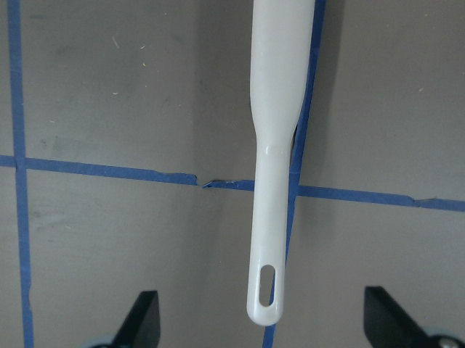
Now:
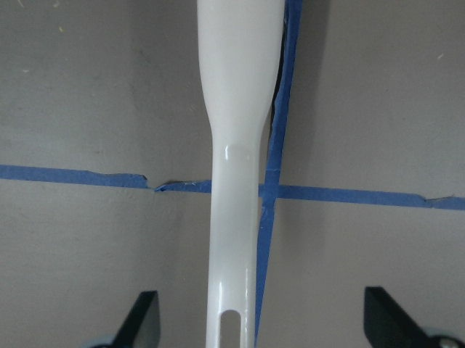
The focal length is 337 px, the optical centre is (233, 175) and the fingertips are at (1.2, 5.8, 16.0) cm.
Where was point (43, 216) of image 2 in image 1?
[114, 206]
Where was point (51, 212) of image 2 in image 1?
[120, 202]
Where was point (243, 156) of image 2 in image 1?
[279, 154]
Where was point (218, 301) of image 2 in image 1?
[259, 258]
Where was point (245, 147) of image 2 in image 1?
[281, 147]
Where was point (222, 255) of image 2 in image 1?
[263, 225]
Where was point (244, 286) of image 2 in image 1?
[278, 249]
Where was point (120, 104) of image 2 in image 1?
[182, 119]
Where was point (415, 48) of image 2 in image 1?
[401, 83]
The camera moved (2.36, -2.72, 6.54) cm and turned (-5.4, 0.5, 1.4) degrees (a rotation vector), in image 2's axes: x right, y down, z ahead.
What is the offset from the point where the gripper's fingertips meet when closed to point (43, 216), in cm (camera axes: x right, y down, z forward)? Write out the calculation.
In image 1: (114, 206)
Lens distortion: small
Corrected for the turn = (114, 206) rotated by (5.4, -0.5, -1.4) degrees = (112, 177)
Disparity in x = 112 - 43 = 69 px
Pixels from centre = 112 - 233 = -121 px
Depth = (focal length * move right - pixels from centre * move ahead) / disparity = (337 * 2.36 - (-121) * 6.54) / 69 = (795.32 - (-791.34)) / 69 = 1586.66 / 69 = 23.0 cm
Right of the camera = (x - centre x) * depth / focal length = (43 - 233) * 23.0 / 337 = -13.0 cm
Down from the camera = (y - centre y) * depth / focal length = (216 - 175) * 23.0 / 337 = 2.8 cm
From the fingertips = (right, down, depth) - fingertips = (-13.0, 2.8, 23.0) - (1.2, 5.8, 16.0) = (-14.2, -3.0, 7.0) cm
Between the fingers? no
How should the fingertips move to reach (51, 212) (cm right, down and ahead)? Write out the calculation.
In image 1: (120, 202)
Lens distortion: small
Corrected for the turn = (120, 202) rotated by (5.4, -0.5, -1.4) degrees = (117, 173)
Disparity in x = 117 - 51 = 66 px
Pixels from centre = 117 - 233 = -116 px
Depth = (focal length * move right - pixels from centre * move ahead) / disparity = (337 * 2.36 - (-116) * 6.54) / 66 = (795.32 - (-758.64)) / 66 = 1553.96 / 66 = 23.5 cm
Right of the camera = (x - centre x) * depth / focal length = (51 - 233) * 23.5 / 337 = -12.7 cm
Down from the camera = (y - centre y) * depth / focal length = (212 - 175) * 23.5 / 337 = 2.6 cm
From the fingertips = (right, down, depth) - fingertips = (-12.7, 2.6, 23.5) - (1.2, 5.8, 16.0) = (-13.9, -3.2, 7.5) cm
Between the fingers? no
